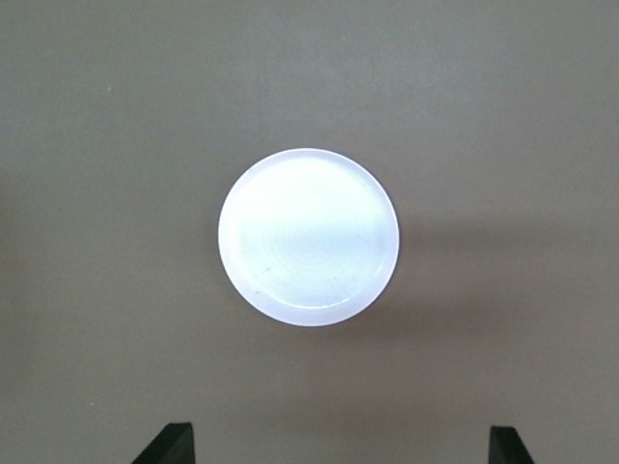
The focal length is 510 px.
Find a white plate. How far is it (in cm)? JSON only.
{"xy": [307, 220], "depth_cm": 52.9}
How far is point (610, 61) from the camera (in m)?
0.498
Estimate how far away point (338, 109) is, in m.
0.508
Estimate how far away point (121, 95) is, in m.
0.505
